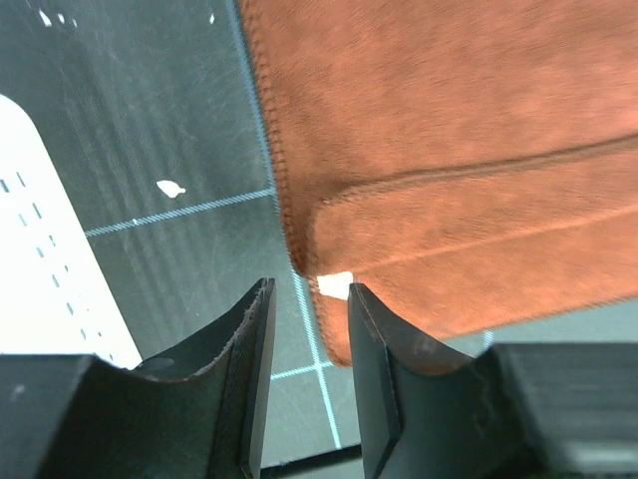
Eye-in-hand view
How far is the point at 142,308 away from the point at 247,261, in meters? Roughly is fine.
0.06 m
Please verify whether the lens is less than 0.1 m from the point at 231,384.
yes
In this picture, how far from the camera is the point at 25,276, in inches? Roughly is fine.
7 in
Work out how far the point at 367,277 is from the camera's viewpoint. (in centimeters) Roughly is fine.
20 cm
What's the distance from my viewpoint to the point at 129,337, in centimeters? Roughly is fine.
20 cm
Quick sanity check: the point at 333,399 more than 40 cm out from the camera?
no
